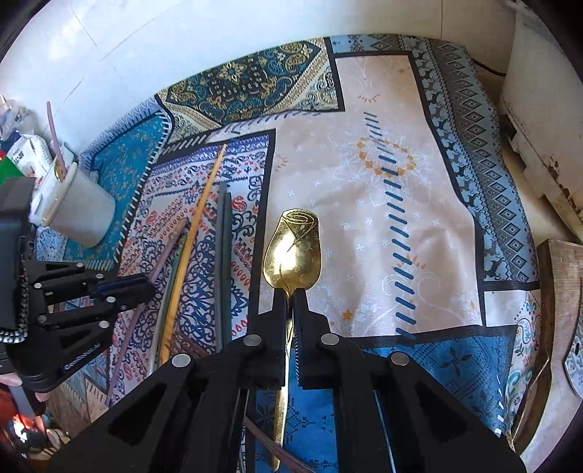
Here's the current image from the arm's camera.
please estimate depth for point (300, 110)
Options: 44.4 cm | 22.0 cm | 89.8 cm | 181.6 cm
22.0 cm
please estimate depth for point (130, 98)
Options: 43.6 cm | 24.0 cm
24.0 cm
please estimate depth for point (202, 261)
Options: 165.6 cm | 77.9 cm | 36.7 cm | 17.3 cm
17.3 cm
